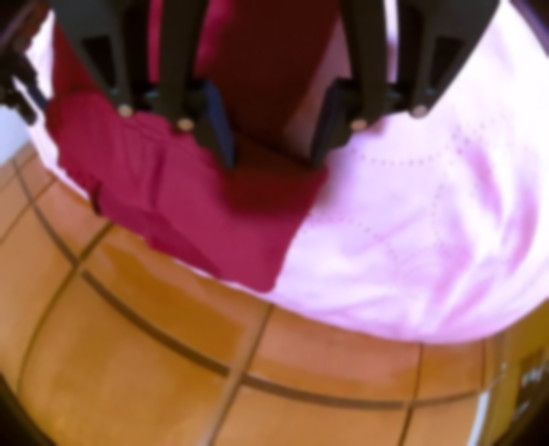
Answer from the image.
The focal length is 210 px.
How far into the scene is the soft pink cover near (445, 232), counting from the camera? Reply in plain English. Around 5.5 inches.
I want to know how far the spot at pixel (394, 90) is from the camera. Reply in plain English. About 2.5 inches from the camera.
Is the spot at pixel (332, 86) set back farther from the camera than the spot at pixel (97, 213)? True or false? false
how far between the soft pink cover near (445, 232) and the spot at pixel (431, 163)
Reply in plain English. My estimate is 2.8 inches.
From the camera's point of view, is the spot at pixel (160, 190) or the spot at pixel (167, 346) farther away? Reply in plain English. The spot at pixel (167, 346).
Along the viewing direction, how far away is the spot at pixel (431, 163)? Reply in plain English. I'd say 4.5 inches.
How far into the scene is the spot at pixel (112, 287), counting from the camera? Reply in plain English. Somewhere near 12.2 inches.
